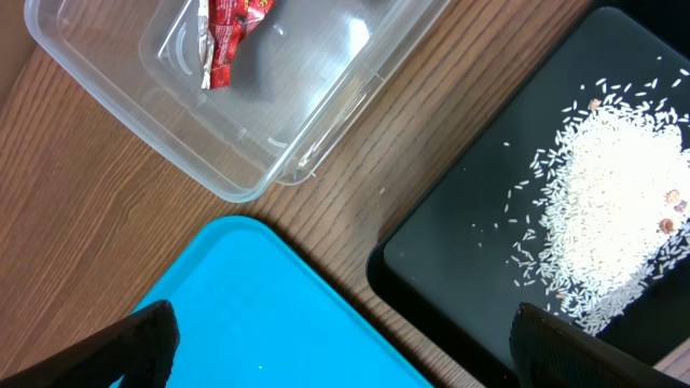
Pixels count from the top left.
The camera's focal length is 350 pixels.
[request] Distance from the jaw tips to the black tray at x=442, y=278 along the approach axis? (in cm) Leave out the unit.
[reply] 15.9
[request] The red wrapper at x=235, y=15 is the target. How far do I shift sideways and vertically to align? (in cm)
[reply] left 8.1, up 8.4
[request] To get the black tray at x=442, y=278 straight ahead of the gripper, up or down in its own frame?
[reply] down
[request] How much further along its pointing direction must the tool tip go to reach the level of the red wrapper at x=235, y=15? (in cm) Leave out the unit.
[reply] 21.8
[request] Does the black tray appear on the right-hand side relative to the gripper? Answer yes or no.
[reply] Yes
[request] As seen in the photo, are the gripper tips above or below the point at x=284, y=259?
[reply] Below
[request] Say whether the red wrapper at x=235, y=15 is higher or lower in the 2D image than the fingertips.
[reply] Higher
